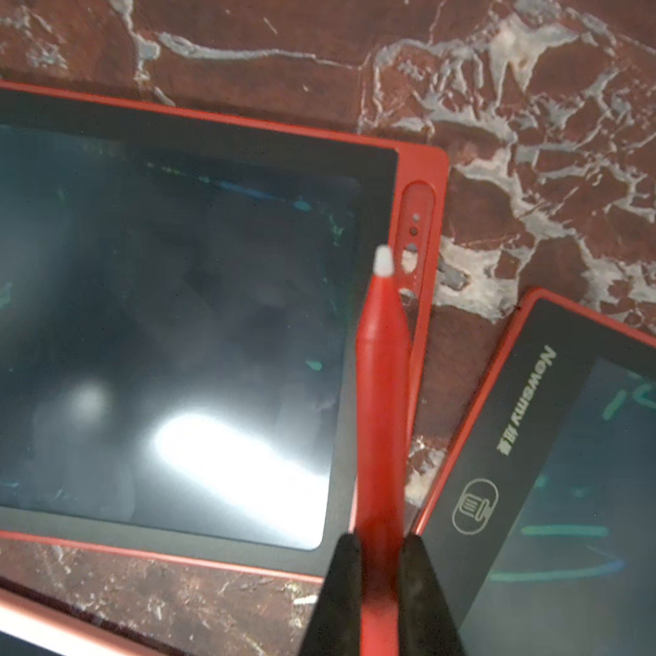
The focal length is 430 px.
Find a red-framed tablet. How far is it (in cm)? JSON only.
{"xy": [68, 278], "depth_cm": 13.8}
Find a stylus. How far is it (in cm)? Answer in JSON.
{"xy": [381, 329], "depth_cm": 7.3}
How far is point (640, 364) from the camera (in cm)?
14.0
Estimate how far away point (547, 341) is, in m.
0.139
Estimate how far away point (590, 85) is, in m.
0.127
